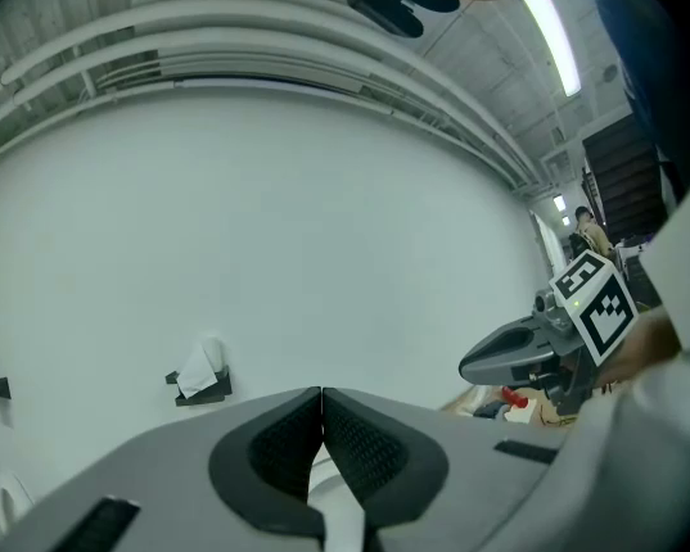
Q: How far back is pixel (x=303, y=176) relative to pixel (x=188, y=326), as seen by the camera? [mm] A rough figure will do.
A: Pixel (x=303, y=176) is farther by 322 millimeters.
Q: How far apart are pixel (x=159, y=397) and pixel (x=436, y=393) in real space, point to point? [mm] A rough figure will do.
A: roughly 1138 millimeters
Q: What is the depth value of pixel (x=341, y=215)? [mm] A rough figure will do.
A: About 821 millimeters from the camera.
Q: how far away is pixel (x=477, y=225) from the camera in this shot
[mm] A rough figure will do.
A: Pixel (x=477, y=225) sits about 1360 millimeters away.
Q: camera to pixel (x=159, y=397) distance pls
[mm] A rough figure will do.
A: Depth: 373 millimeters.
Q: Give me the range from the camera to pixel (x=436, y=393). [mm] A rough figure will do.
A: Roughly 819 millimeters.
Q: distance camera pixel (x=163, y=334)
[mm] A rough figure will do.
A: Maybe 433 millimeters.
